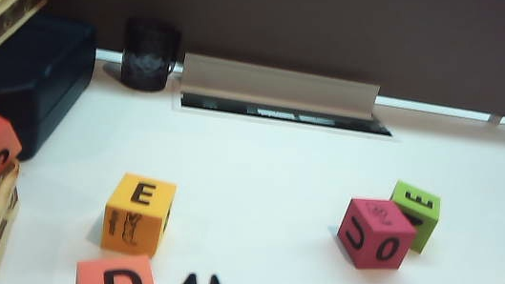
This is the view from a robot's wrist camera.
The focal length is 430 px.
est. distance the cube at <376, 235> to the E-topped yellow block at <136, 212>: 23.1 cm
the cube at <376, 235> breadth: 7.9 cm
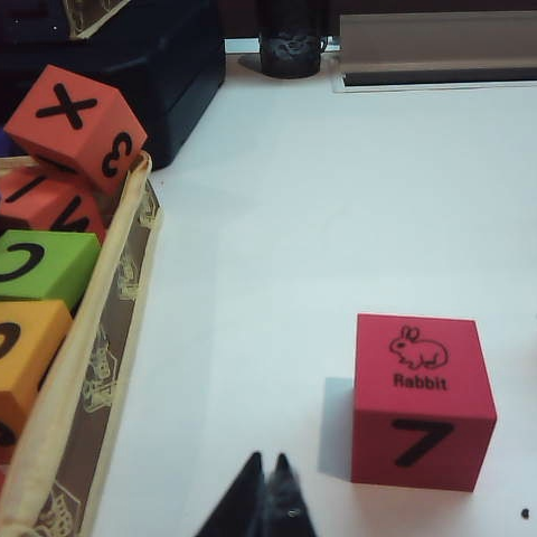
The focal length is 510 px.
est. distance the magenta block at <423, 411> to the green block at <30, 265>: 19.5 cm
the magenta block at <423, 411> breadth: 5.0 cm
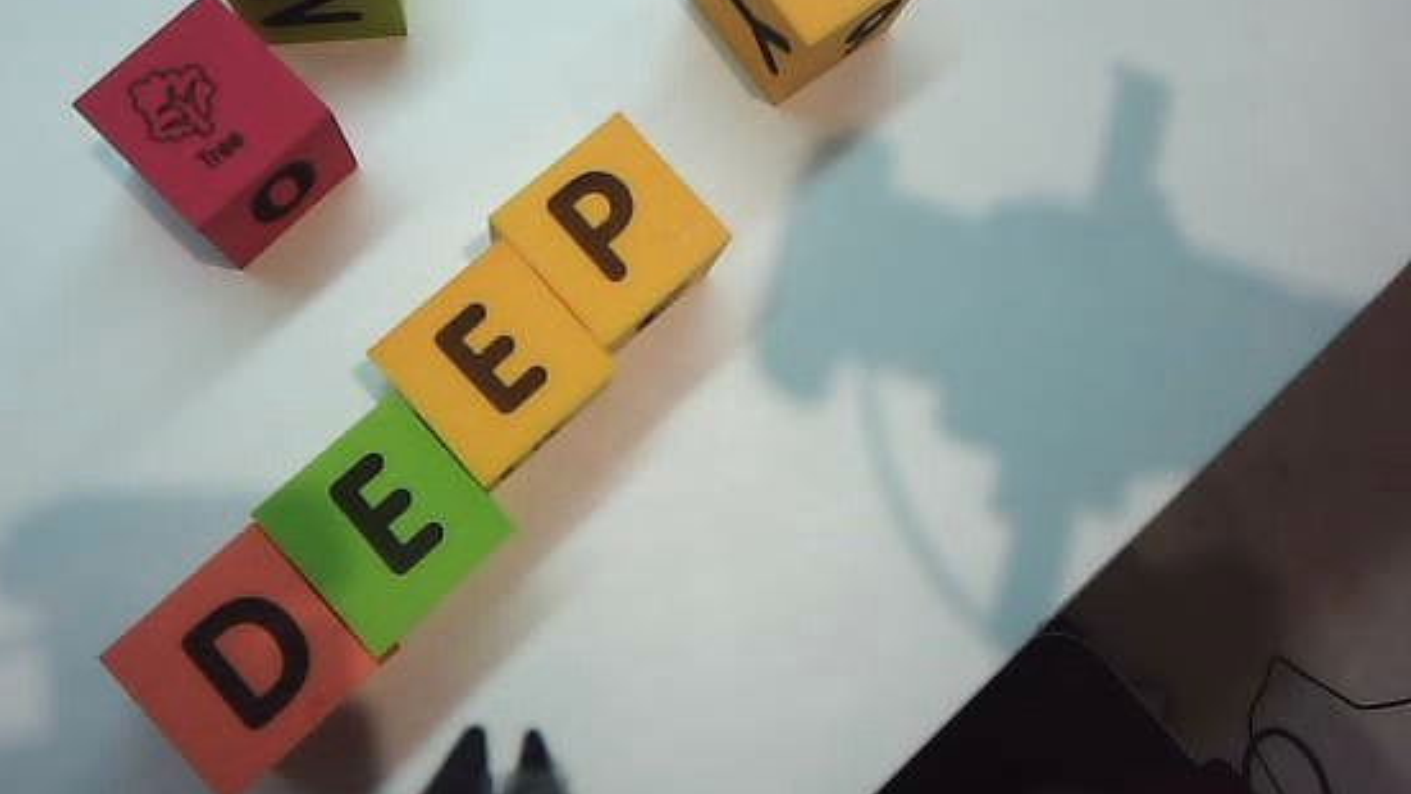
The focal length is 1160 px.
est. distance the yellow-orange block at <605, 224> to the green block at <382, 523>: 10.3 cm
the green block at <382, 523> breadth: 4.8 cm
